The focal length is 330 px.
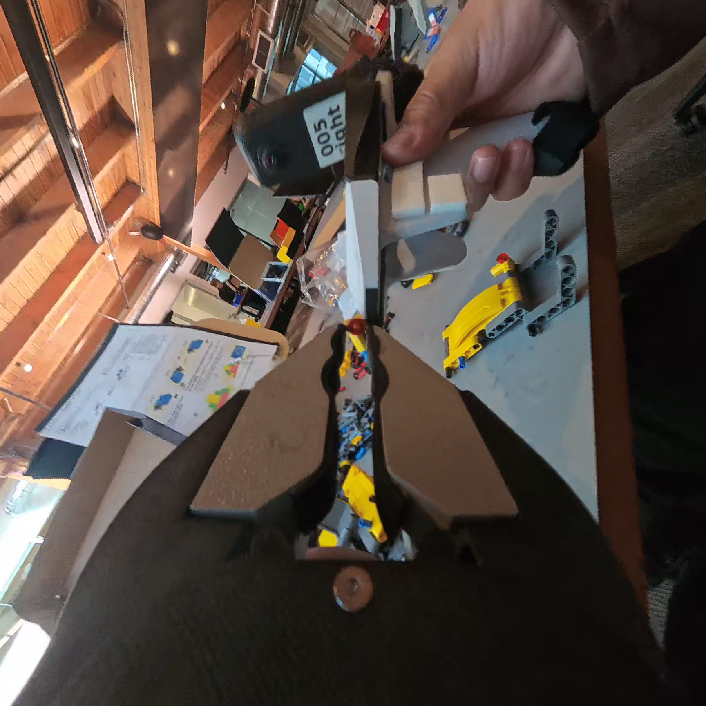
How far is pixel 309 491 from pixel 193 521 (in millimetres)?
22

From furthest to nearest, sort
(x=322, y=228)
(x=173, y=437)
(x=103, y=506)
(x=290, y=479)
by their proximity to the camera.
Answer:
1. (x=322, y=228)
2. (x=103, y=506)
3. (x=173, y=437)
4. (x=290, y=479)

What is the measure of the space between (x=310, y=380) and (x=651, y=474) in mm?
429

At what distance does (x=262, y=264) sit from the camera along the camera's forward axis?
2.260 metres

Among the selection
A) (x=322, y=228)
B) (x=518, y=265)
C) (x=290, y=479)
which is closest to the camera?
(x=290, y=479)

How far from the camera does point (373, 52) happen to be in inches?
139.20

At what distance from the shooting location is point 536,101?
17.9 centimetres

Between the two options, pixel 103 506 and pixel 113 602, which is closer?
pixel 113 602

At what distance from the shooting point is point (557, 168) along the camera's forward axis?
18.0 centimetres

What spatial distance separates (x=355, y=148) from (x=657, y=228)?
3.645 ft

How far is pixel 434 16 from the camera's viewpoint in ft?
1.865

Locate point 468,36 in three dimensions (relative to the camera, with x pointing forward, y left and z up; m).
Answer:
(0.159, -0.055, 0.151)

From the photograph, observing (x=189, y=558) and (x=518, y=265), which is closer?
(x=189, y=558)

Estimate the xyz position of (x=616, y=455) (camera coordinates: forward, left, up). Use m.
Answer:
(0.151, -0.122, -0.048)

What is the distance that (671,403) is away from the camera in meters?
0.239

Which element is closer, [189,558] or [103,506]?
[189,558]

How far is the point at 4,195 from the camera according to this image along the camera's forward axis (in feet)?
11.538

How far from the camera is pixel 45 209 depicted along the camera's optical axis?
13.178 ft

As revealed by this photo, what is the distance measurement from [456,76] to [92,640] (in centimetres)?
22.6

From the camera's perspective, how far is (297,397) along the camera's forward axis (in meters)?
0.092

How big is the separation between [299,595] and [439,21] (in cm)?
80.5

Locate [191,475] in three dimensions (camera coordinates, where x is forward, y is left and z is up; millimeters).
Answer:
(71, 35, -26)

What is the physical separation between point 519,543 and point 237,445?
0.062m
